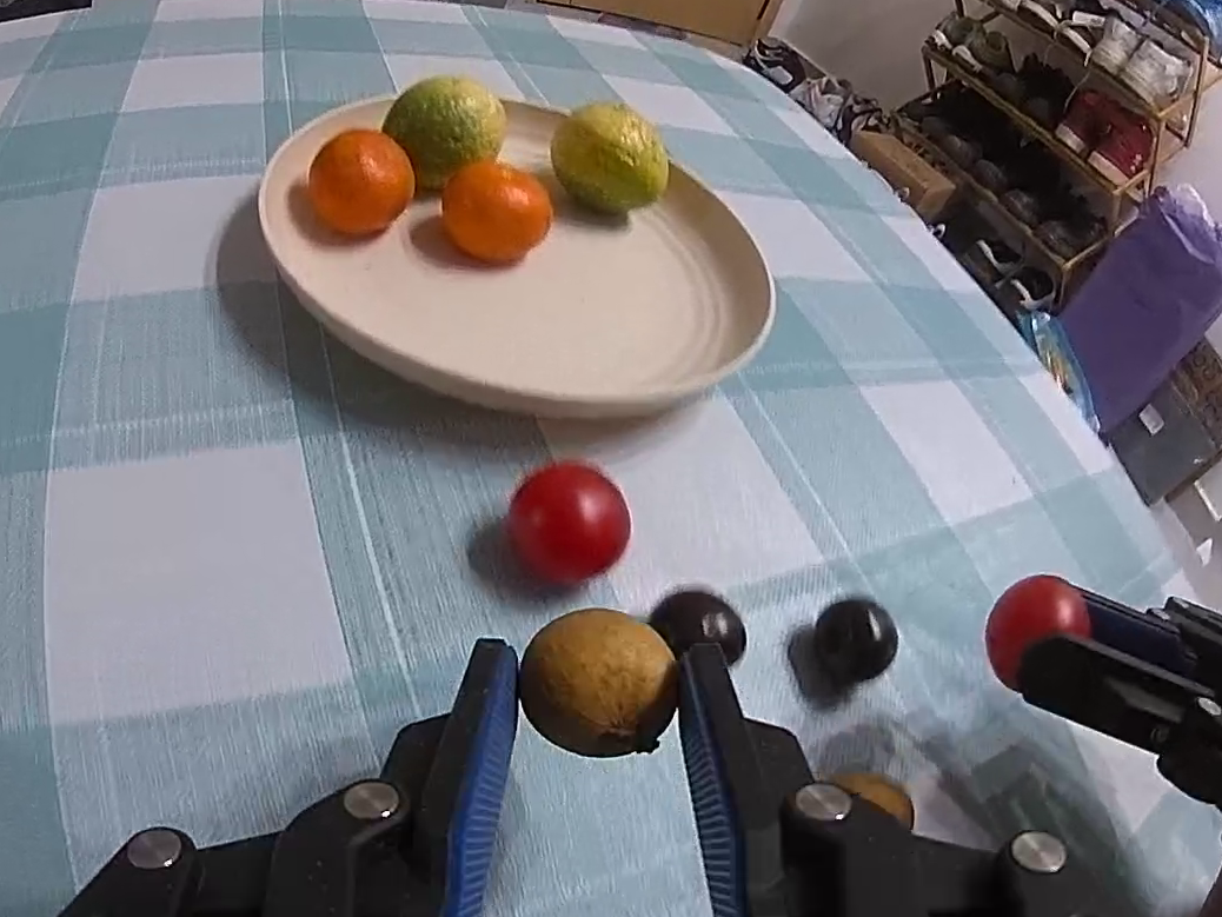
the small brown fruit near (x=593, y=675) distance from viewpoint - 11.1 centimetres.
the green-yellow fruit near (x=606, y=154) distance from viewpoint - 31.4 centimetres.
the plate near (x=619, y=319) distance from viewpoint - 30.1 centimetres.
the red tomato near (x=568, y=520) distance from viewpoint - 20.1 centimetres.
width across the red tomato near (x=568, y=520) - 3.5 centimetres.
